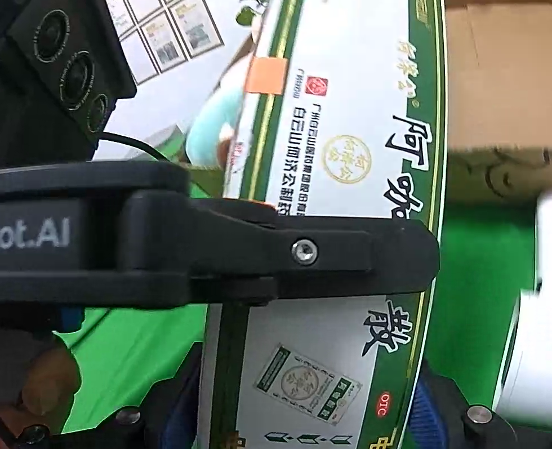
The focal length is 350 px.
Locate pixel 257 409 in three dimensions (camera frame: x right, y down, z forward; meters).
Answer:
(-0.006, 0.054, 0.091)

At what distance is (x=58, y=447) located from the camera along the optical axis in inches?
2.50

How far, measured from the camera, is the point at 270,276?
7.3 centimetres

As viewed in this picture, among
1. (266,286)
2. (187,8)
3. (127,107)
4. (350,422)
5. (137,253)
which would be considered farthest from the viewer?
(127,107)

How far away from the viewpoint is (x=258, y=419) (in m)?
0.091

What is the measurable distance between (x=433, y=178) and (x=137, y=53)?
1.994 meters

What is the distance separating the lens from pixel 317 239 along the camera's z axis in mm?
77

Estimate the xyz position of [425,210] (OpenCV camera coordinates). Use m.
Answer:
(0.045, -0.005, 0.097)

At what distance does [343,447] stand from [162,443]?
0.189 ft

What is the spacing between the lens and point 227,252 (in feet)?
0.213

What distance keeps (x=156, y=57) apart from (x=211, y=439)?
190.1 cm

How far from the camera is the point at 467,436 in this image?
6.4cm

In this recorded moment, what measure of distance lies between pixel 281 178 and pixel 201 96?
1723mm

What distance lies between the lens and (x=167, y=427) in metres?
0.073

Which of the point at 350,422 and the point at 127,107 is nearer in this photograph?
the point at 350,422

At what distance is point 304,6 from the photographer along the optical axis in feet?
0.331

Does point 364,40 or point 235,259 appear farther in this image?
point 364,40

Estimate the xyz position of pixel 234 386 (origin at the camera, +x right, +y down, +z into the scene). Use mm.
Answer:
(-13, 46, 91)

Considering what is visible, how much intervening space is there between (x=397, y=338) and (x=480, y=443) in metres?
0.042

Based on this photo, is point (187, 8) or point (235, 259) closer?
point (235, 259)

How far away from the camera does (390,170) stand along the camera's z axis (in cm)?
9.7

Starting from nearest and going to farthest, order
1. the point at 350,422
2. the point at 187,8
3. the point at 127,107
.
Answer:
1. the point at 350,422
2. the point at 187,8
3. the point at 127,107
